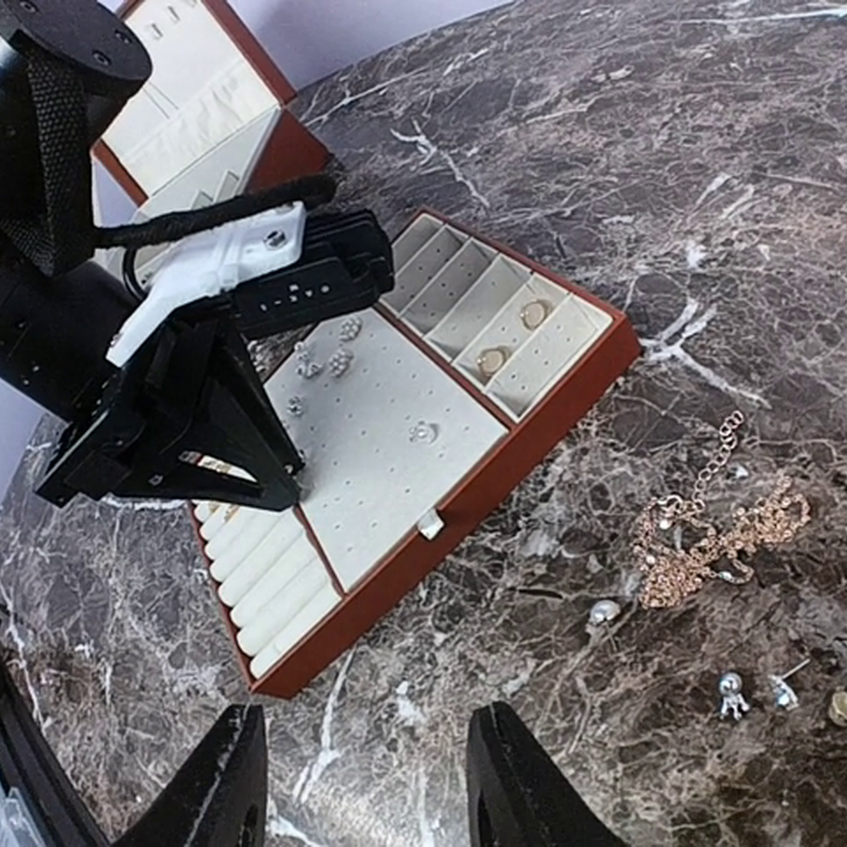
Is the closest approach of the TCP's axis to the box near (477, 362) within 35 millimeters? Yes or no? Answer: No
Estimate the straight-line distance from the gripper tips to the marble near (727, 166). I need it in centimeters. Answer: 27.4 centimeters
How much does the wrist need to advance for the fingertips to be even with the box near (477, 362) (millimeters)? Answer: 177 millimeters
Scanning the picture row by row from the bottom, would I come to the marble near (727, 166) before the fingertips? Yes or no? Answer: No
